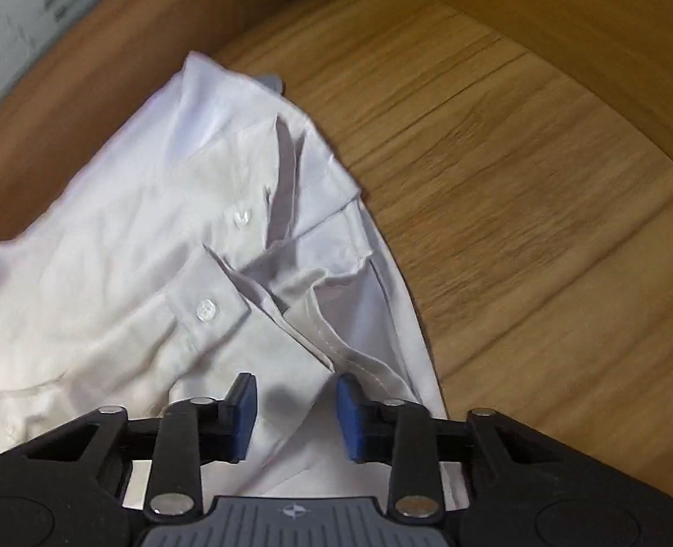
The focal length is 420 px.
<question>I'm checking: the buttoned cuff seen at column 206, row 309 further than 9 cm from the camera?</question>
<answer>yes</answer>
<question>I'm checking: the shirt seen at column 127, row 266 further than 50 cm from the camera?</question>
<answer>no</answer>
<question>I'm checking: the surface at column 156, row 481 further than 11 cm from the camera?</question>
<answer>no</answer>
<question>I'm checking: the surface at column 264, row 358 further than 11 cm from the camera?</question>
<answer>yes</answer>
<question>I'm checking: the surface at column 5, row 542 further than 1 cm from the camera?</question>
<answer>yes</answer>
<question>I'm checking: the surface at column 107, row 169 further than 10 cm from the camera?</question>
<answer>yes</answer>
